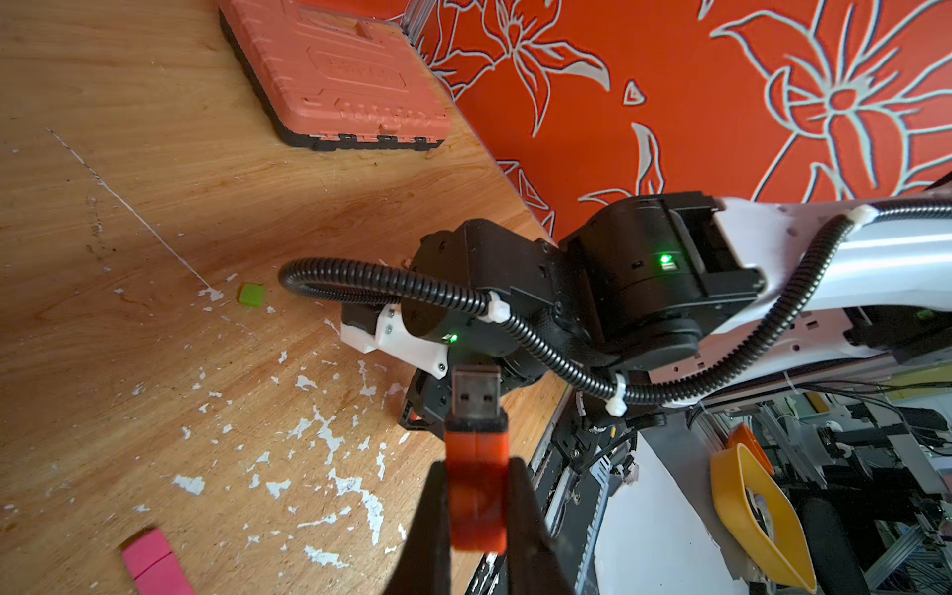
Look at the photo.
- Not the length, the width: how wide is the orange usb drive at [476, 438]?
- 1.6 cm
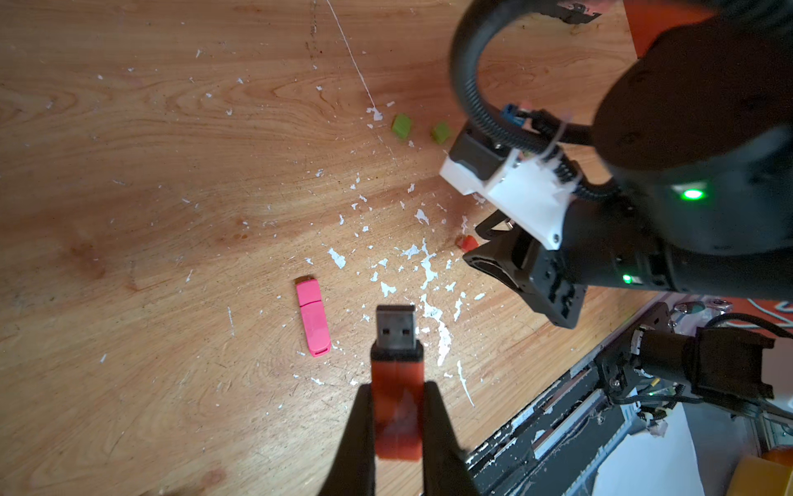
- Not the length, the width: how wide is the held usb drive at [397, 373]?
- 1.5 cm
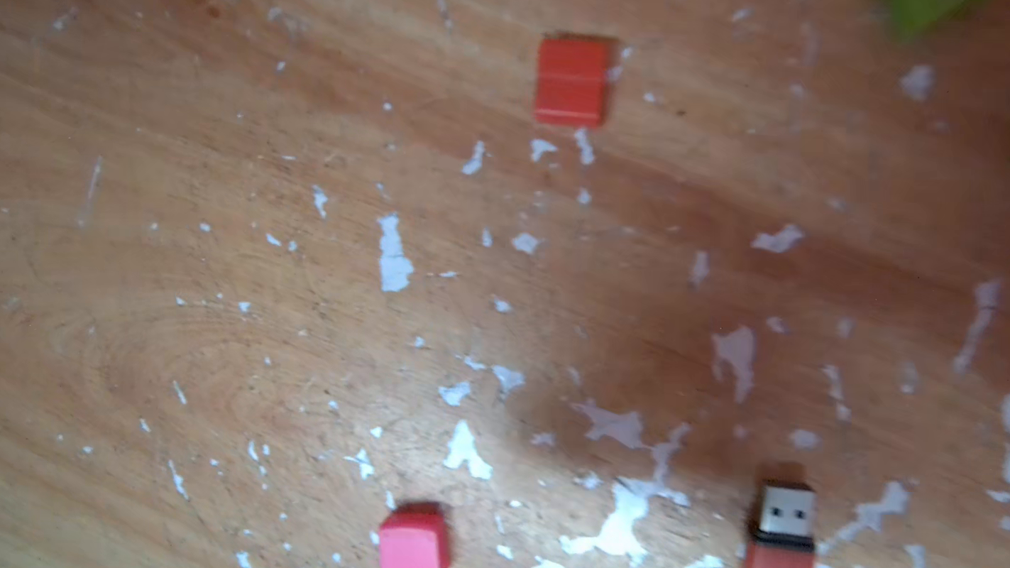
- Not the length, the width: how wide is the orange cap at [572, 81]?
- 1.7 cm
